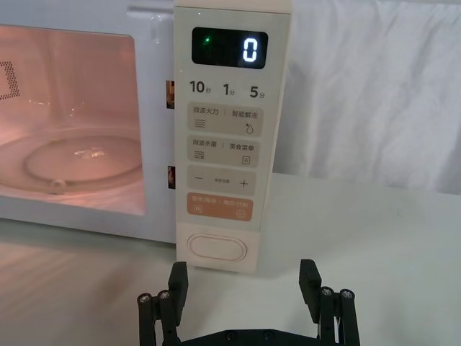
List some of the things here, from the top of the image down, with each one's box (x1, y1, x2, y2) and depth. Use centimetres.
1. white curtain: [274, 0, 461, 194]; 52.2 cm
2. white microwave oven: [0, 0, 290, 253]; 54.9 cm
3. round glass turntable plate: [0, 128, 142, 194]; 40.8 cm

